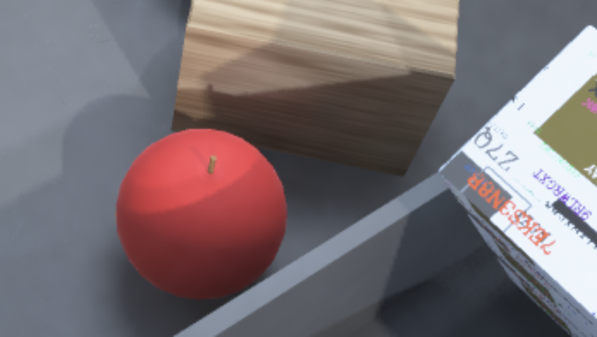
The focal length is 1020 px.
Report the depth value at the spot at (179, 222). 41.1 cm
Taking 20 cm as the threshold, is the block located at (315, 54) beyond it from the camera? yes
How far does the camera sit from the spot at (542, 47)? 58.9 cm
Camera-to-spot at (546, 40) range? 59.2 cm
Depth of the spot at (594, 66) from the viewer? 32.2 cm
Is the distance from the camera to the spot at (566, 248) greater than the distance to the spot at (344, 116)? no
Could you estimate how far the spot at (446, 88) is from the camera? 46.3 cm
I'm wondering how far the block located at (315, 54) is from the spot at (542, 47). 18.6 cm
